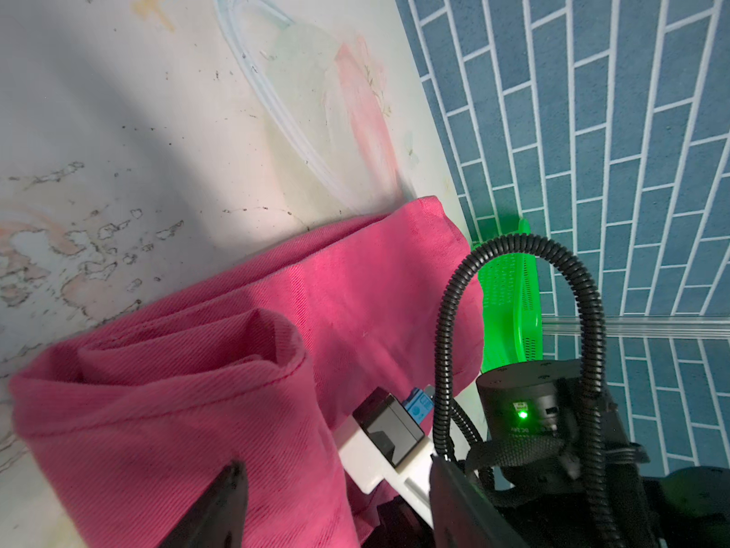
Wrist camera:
<question>Determine whether the spot at [433, 213] or the loose roll at [194, 350] is closer to the camera.</question>
<answer>The closer one is the loose roll at [194, 350].</answer>
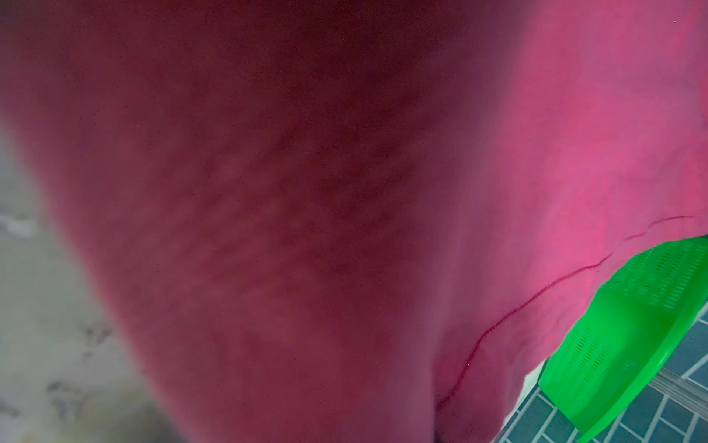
<question>Determine whether the spot at [626, 378] or the spot at [122, 387] is closer to the camera.</question>
<answer>The closer one is the spot at [122, 387].</answer>
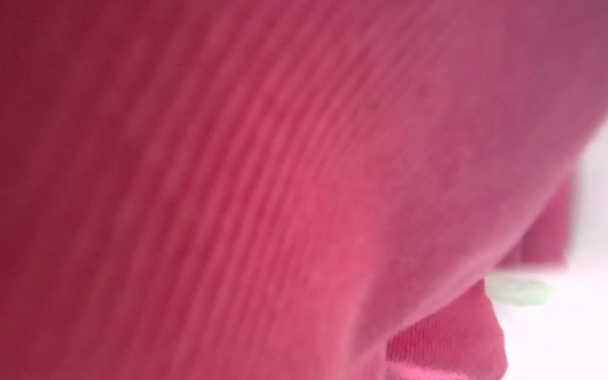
<question>Determine whether the spot at [547, 347] or the spot at [300, 346] is closer to the camera.</question>
<answer>The closer one is the spot at [300, 346].</answer>
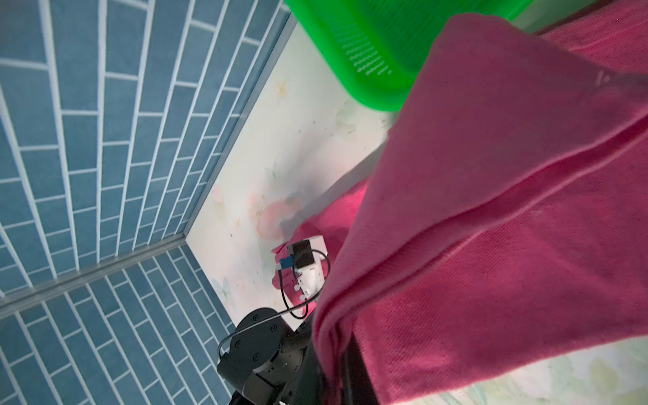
<question>Determine whether the spot at [114, 157] or the spot at [118, 36] is closer to the camera.</question>
<answer>The closer one is the spot at [118, 36].</answer>
